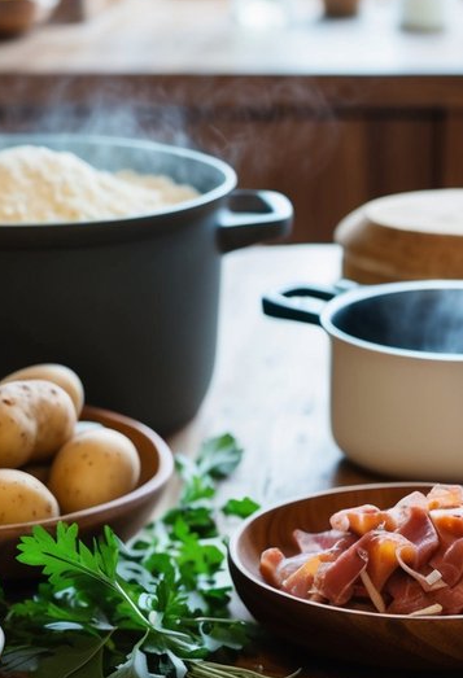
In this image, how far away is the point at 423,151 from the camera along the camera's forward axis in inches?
114

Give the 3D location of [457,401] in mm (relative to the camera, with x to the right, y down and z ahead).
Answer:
(165, 45, 1258)

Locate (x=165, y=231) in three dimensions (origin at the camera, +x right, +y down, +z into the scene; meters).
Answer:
(-0.05, -0.08, 1.35)

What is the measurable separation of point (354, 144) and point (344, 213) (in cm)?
12

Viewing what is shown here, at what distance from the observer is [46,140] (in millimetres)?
1639

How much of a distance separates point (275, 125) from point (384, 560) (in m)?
1.97

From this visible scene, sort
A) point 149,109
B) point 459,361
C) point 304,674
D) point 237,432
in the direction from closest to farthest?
point 304,674
point 459,361
point 237,432
point 149,109

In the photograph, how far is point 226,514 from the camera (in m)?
1.25

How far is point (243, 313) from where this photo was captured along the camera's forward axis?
1841 millimetres

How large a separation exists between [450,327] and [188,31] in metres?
2.01

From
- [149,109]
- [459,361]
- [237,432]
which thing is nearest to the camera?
[459,361]

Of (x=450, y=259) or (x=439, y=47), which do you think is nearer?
(x=450, y=259)

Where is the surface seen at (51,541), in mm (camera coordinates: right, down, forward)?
(-106, 119, 1019)

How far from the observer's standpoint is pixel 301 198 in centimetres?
291

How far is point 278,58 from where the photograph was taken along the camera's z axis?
117 inches

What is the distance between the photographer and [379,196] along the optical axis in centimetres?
292

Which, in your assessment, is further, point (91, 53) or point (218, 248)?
point (91, 53)

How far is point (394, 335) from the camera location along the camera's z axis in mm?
1377

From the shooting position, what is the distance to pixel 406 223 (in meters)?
1.68

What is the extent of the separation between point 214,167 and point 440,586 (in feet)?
2.06

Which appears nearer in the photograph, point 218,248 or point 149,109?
point 218,248

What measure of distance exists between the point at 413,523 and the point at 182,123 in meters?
1.95

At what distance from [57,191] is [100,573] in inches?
18.3
